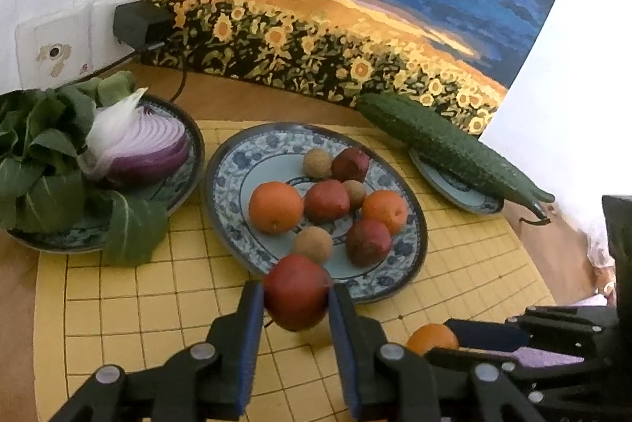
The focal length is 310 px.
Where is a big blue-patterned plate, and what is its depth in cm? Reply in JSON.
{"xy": [267, 153], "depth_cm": 26.6}
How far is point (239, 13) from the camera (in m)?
0.31
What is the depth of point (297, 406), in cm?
14.7
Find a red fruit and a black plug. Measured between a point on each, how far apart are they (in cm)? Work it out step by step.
Red fruit: pixel (295, 287), depth: about 12.2 cm
Black plug: pixel (141, 24), depth: about 25.8 cm
Offset across the image: about 27.1 cm
Depth offset = 25.8 - 12.2 = 13.6 cm
Straight-line distance = sqrt(offset across the image^2 + depth offset^2) = sqrt(27.1^2 + 13.6^2) = 30.3 cm
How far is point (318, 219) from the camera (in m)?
0.22
